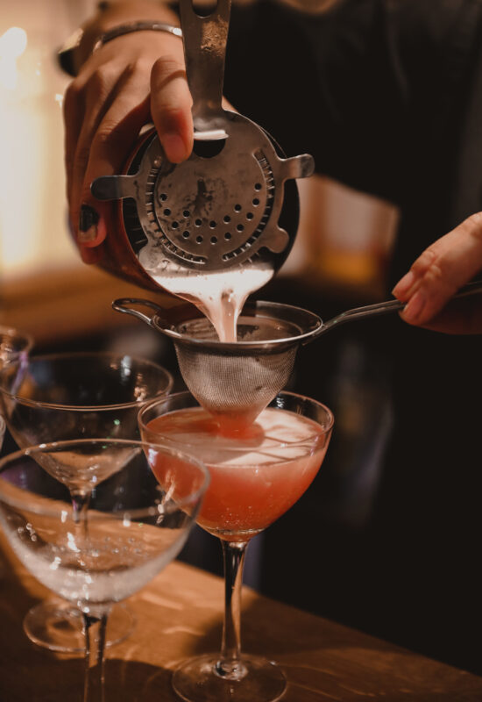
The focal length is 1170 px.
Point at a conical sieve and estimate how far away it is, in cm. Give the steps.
Pixel: (237, 361)
Opposite edges: (112, 305), (293, 363)
Size in the image = sqrt((293 - 112)^2 + (363 - 305)^2) = 190 px
True size ≈ 9.5 cm
Depth = focal length * true size / size in the image = 1170 * 9.5 / 190 = 58.5 cm
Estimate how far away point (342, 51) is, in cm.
92.3
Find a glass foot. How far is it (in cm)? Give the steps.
Pixel: (70, 626)
Opposite edges: (24, 626), (134, 626)
Size in the image = 134 - 24 = 110 px
True size ≈ 5.9 cm
Depth = focal length * true size / size in the image = 1170 * 5.9 / 110 = 62.8 cm
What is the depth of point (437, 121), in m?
0.89
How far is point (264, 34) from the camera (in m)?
0.94
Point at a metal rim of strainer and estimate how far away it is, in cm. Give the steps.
Pixel: (226, 348)
Opposite edges: (112, 306), (317, 331)
Size in the image = sqrt((317 - 112)^2 + (331 - 306)^2) = 207 px
True size ≈ 10.4 cm
Depth = focal length * true size / size in the image = 1170 * 10.4 / 207 = 58.8 cm
